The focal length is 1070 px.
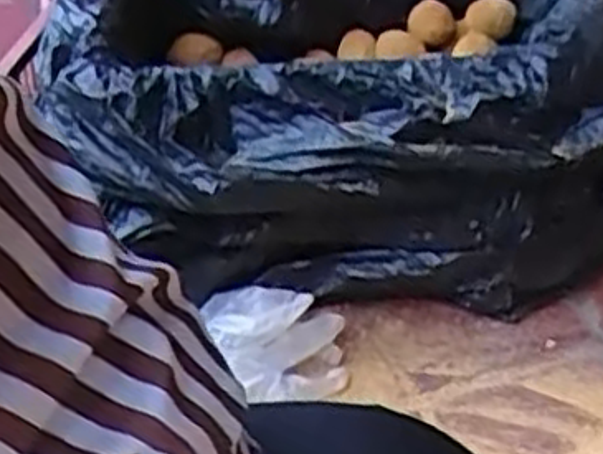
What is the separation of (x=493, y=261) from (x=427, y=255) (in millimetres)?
63

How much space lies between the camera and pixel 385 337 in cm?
103.4

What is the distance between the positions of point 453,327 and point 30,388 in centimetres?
78.2

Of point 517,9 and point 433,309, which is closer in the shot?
point 433,309

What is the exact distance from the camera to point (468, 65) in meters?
0.938

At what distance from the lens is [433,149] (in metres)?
0.927

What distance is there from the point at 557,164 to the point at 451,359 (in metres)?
0.208

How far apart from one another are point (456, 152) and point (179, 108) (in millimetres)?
244

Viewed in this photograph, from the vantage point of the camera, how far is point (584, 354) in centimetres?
98.8

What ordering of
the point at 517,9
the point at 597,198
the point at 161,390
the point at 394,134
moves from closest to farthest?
1. the point at 161,390
2. the point at 394,134
3. the point at 597,198
4. the point at 517,9

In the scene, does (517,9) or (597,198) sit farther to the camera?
(517,9)

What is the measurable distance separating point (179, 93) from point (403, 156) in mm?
203

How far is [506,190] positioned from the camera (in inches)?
37.41

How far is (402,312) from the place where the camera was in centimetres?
103.7

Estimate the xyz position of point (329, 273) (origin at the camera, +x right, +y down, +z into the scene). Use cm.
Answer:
(2.7, 4.4, 102.4)

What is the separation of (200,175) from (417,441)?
534 millimetres

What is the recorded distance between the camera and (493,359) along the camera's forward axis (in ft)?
3.260

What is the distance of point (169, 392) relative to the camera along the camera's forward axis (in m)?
0.305

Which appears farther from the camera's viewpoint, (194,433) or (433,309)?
(433,309)

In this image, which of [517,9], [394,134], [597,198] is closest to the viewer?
[394,134]

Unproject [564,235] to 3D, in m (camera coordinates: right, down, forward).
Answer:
(0.247, 0.008, 1.004)

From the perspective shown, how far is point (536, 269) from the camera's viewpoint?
39.58 inches

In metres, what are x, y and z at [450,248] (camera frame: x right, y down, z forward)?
(0.139, 0.020, 0.995)
